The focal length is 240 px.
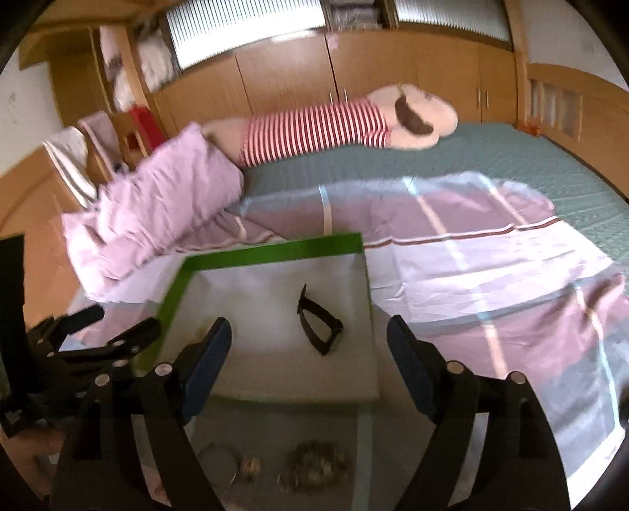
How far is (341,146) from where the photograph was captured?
786 millimetres

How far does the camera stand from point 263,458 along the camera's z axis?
0.181 metres

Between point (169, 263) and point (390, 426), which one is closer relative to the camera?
point (390, 426)

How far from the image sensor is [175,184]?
0.513 metres

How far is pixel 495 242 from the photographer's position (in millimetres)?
323

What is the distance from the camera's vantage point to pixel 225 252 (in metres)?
0.335

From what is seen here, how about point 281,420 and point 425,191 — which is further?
point 425,191

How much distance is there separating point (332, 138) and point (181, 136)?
50.0 cm

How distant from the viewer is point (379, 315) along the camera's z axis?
0.285 meters

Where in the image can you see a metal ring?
(220, 468)

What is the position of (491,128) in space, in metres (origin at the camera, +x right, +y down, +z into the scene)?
(0.854, -0.601, 0.782)

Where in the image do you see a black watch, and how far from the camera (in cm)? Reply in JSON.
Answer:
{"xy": [319, 326], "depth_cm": 28.4}

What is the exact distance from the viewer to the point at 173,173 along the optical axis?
52.4 centimetres

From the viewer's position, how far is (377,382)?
0.739 feet

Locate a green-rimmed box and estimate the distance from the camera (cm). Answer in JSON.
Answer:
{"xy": [275, 252], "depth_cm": 32.9}

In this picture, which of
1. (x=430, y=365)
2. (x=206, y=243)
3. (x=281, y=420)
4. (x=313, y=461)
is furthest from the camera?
(x=206, y=243)

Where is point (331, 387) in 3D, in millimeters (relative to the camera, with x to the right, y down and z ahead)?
(22, 140, 230)

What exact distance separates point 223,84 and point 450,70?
3.393ft

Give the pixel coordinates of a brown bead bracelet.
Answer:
(315,468)

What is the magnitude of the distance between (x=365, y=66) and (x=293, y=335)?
3.443 feet

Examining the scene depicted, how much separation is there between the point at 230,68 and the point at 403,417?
3.929 feet
